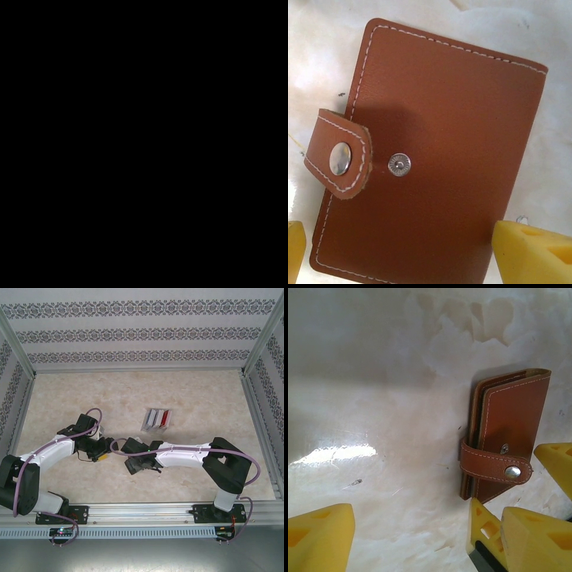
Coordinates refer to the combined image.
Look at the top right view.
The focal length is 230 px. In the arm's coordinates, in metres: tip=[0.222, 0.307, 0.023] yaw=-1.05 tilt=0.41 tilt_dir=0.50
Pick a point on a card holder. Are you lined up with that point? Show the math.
Card holder: pixel (439, 136)
Where the gripper would land: (399, 232)
Gap right in the picture ~ 0.015 m
Gap up in the picture ~ 0.039 m
Picture right, in the arm's axes = (cos(yaw), sin(yaw)) = (cos(-1.05), sin(-1.05)) = (0.498, -0.867)
Picture up, in the arm's axes = (-sin(yaw), cos(yaw)) = (0.867, 0.498)
Move = gap right * picture right + gap up * picture up = 0.015 * (0.498, -0.867) + 0.039 * (0.867, 0.498) = (0.041, 0.006) m
Goal = tip + move = (0.222, 0.307) + (0.041, 0.006) = (0.263, 0.313) m
Length of the move = sqrt(0.041**2 + 0.006**2) = 0.041 m
Lined up (within 0.02 m)? 0.041 >= 0.02, so no
